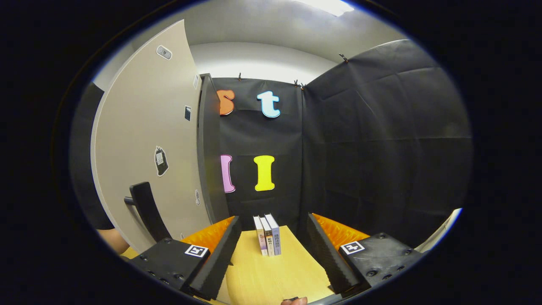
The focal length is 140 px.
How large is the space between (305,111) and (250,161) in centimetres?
58.8

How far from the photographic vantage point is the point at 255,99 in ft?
2.933

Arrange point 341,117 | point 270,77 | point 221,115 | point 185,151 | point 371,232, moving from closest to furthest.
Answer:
point 185,151 → point 371,232 → point 341,117 → point 221,115 → point 270,77

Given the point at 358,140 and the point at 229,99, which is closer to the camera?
the point at 358,140

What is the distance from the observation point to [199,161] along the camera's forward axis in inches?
12.63

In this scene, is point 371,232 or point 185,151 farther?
point 371,232

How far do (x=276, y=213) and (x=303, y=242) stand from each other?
414 millimetres

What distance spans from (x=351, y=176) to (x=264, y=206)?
2.039ft

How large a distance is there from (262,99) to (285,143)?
39.9cm

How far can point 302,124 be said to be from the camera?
100.1cm

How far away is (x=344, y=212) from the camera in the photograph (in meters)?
0.609

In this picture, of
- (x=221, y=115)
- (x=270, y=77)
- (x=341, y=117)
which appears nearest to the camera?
(x=341, y=117)

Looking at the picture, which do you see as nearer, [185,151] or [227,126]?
[185,151]

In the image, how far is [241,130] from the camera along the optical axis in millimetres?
861

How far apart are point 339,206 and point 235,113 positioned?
91.6 centimetres

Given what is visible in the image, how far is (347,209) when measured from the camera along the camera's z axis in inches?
23.11

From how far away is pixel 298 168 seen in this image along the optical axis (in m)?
0.985

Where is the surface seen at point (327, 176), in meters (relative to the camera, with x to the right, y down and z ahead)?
(0.333, 0.142, 0.756)

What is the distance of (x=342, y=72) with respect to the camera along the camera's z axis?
56.7 centimetres

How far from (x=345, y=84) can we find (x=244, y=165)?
835mm

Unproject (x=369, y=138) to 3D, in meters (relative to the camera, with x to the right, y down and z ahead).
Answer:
(0.437, -0.088, 0.489)

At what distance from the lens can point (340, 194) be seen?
0.648 metres

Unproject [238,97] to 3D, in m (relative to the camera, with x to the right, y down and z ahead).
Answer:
(-0.233, -0.459, 0.851)
